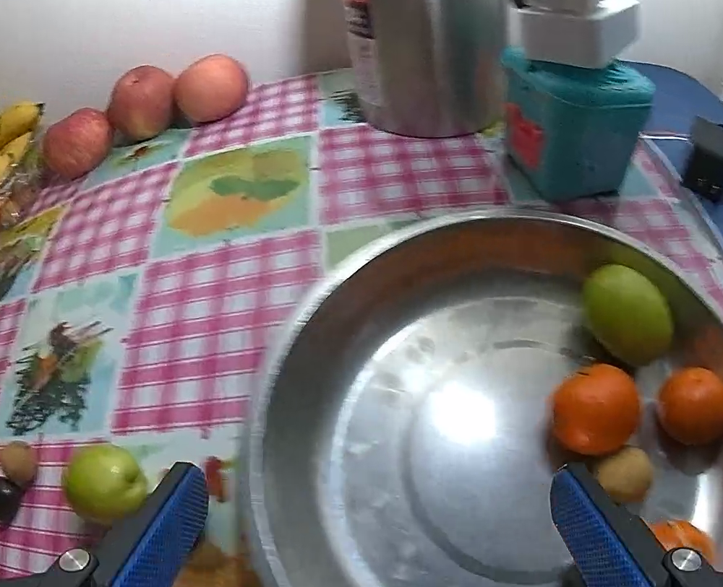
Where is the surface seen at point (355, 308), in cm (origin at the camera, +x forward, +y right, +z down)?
(20.5, -0.3, 0.7)

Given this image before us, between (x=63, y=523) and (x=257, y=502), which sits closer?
(x=257, y=502)

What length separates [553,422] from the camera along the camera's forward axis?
0.16m

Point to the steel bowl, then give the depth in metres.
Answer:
(350,499), 0.168 metres

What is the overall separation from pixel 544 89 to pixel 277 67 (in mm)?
307

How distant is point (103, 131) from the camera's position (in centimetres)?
37.6

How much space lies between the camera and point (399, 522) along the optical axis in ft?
0.53

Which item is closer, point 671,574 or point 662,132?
point 671,574

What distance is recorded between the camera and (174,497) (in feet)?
0.30

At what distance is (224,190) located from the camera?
0.31 metres

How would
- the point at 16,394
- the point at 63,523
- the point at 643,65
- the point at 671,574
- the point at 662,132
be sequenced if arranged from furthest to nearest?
the point at 643,65
the point at 662,132
the point at 16,394
the point at 63,523
the point at 671,574

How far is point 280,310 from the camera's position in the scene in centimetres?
23.5

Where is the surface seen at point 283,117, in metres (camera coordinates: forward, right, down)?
(0.369, -0.069, -0.158)

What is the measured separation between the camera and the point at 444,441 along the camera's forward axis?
18.0 centimetres

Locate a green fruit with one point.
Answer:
(628, 311)

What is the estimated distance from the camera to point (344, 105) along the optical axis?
37.0 cm

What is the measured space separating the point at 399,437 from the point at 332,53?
0.39 metres

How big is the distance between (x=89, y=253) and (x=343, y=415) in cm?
24.3

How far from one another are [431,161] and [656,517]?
0.841ft
